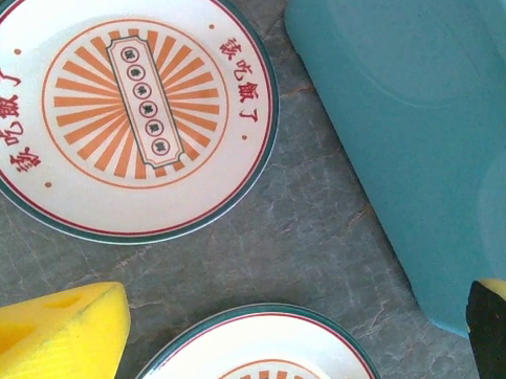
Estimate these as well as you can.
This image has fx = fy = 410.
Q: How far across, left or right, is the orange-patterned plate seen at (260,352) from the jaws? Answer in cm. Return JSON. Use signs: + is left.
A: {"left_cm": 2.1}
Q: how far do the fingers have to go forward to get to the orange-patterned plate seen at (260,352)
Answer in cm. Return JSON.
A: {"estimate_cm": 10.6}
